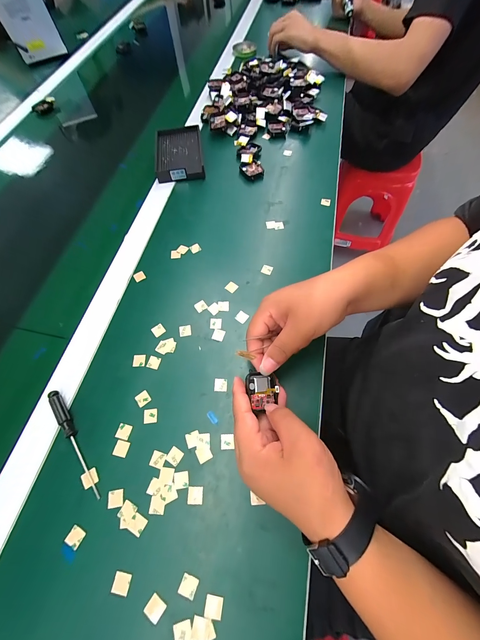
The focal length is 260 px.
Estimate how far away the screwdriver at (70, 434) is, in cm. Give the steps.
Opposite edges: (52, 390), (99, 499)
Actual size across the view ≈ 13.4 cm
Apparent size = √((99 − 52)² + (499 − 390)²) = 119 px
Depth = focal length × actual size / apparent size = 260 × 13.4 / 119 = 29.3 cm
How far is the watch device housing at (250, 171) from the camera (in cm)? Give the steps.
Opposite edges: (239, 171), (264, 171)
Actual size across the view ≈ 4.7 cm
Apparent size = 264 − 239 = 25 px
Depth = focal length × actual size / apparent size = 260 × 4.7 / 25 = 48.9 cm
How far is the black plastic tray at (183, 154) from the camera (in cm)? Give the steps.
Opposite edges: (180, 128), (180, 181)
Actual size across the view ≈ 10.6 cm
Apparent size = 181 − 128 = 53 px
Depth = focal length × actual size / apparent size = 260 × 10.6 / 53 = 52.0 cm
